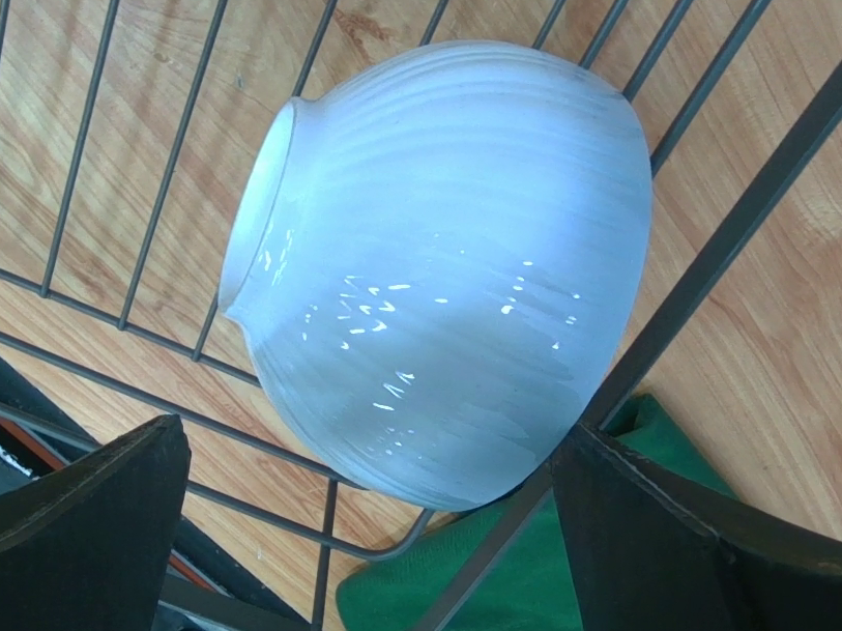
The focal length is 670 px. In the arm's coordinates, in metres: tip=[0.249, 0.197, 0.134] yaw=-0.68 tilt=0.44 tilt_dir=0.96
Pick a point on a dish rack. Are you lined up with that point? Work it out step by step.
Dish rack: pixel (724, 248)
Where the gripper would land: (364, 429)
Offset right in the image ~ 0.072 m
Offset up in the image ~ 0.041 m
Image right, in the arm's axes = (cos(yaw), sin(yaw)) = (cos(-0.68), sin(-0.68)) = (0.778, -0.629)
Image up, in the arm's axes = (-sin(yaw), cos(yaw)) = (0.629, 0.778)
Move = offset right * image right + offset up * image up = 0.072 * (0.778, -0.629) + 0.041 * (0.629, 0.778) = (0.082, -0.013) m
New position = tip + move = (0.249, 0.197) + (0.082, -0.013) = (0.331, 0.184) m
Length of the move = sqrt(0.082**2 + (-0.013)**2) = 0.083 m
Lined up (within 0.02 m)? 0.083 >= 0.02, so no
